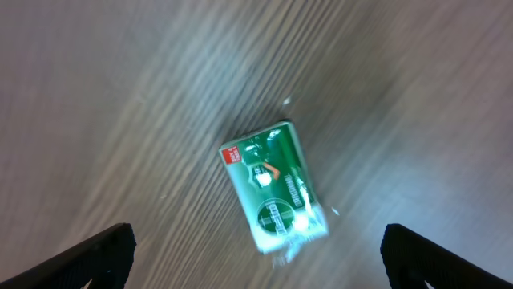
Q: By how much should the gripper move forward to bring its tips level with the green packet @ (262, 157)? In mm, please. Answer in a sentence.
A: In the pointing direction, the distance still to close between the jaws and the green packet @ (262, 157) is 89 millimeters.
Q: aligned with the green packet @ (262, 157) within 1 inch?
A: yes
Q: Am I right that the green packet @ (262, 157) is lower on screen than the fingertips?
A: No.
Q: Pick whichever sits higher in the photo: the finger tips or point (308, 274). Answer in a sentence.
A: In the photo, the finger tips appear higher than point (308, 274).
